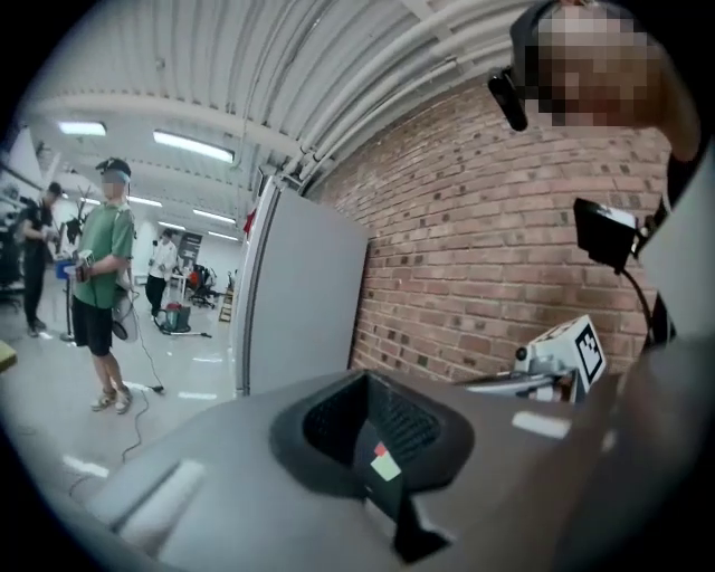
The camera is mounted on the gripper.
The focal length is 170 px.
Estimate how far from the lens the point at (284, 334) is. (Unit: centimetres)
64.6 centimetres
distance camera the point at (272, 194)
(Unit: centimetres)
56.3 centimetres
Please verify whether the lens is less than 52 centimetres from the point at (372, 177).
no
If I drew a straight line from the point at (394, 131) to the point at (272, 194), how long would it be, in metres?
1.064 metres
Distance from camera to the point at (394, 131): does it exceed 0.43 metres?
yes
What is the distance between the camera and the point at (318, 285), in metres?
0.735 metres
